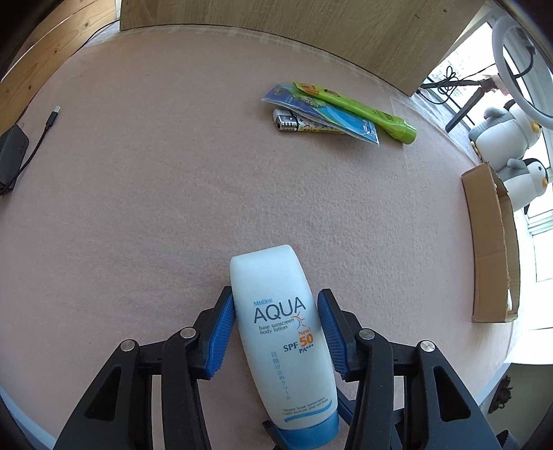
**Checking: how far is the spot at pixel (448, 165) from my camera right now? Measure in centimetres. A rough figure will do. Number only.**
27

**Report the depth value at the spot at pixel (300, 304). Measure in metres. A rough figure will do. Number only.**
0.11

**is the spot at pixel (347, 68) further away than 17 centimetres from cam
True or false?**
true

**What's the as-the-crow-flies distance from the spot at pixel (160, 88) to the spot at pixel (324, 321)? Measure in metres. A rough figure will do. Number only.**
0.25

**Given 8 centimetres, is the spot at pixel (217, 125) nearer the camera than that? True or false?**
false

